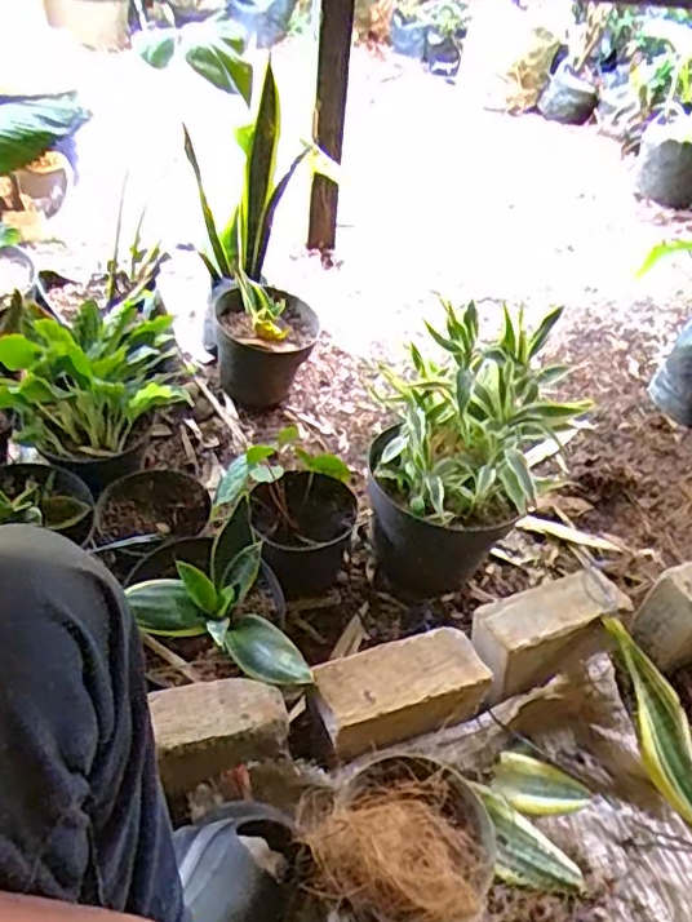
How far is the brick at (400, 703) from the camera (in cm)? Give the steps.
Edge pixels: (318, 722), (486, 665)
True size ≈ 19.0 cm
Size in the image = sqrt((486 - 318)^2 + (722 - 665)^2) = 177 px
Focal length ≈ 720 px
Depth = focal length * true size / size in the image = 720 * 19.0 / 177 = 77.3 cm
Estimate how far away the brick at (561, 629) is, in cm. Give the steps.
Edge pixels: (480, 658), (627, 596)
True size ≈ 19.0 cm
Size in the image = sqrt((627 - 480)^2 + (658 - 596)^2) = 160 px
Depth = focal length * true size / size in the image = 720 * 19.0 / 160 = 85.5 cm
